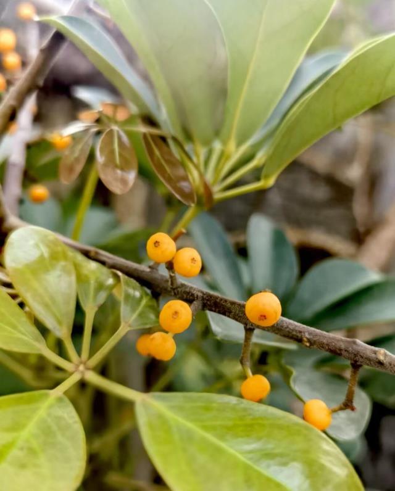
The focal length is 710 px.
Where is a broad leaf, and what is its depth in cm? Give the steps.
Location: (237, 446)
Opposite edges: (137, 422), (354, 470)
Span in the image = √((354 - 137)² + (470 - 422)²) = 222 px
Real span ≈ 3.5 cm
Depth = focal length × real span / span in the image = 710 × 3.5 / 222 = 11.2 cm
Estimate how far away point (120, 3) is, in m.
0.139
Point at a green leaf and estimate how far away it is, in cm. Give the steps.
Location: (106, 58)
Opposite edges: (59, 15), (158, 110)
Span in the image = √((158 - 59)² + (110 - 15)²) = 137 px
Real span ≈ 3.0 cm
Depth = focal length × real span / span in the image = 710 × 3.0 / 137 = 15.5 cm
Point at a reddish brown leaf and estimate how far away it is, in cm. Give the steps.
Location: (169, 169)
Opposite edges: (145, 133), (193, 204)
Span in the image = √((193 - 145)² + (204 - 133)²) = 86 px
Real span ≈ 1.7 cm
Depth = focal length × real span / span in the image = 710 × 1.7 / 86 = 14.0 cm
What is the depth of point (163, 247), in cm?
11.8
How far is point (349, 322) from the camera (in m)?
0.182
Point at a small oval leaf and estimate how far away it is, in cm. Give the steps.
Location: (42, 277)
Opposite edges: (21, 227), (67, 335)
Span in the image = √((67 - 21)² + (335 - 227)²) = 117 px
Real span ≈ 2.0 cm
Depth = focal length × real span / span in the image = 710 × 2.0 / 117 = 12.1 cm
